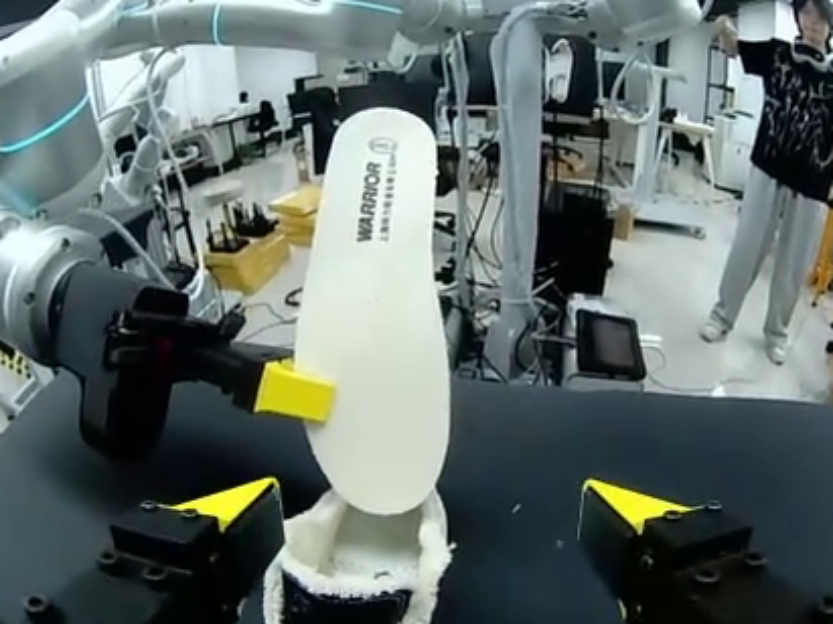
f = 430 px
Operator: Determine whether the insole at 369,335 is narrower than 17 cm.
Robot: yes
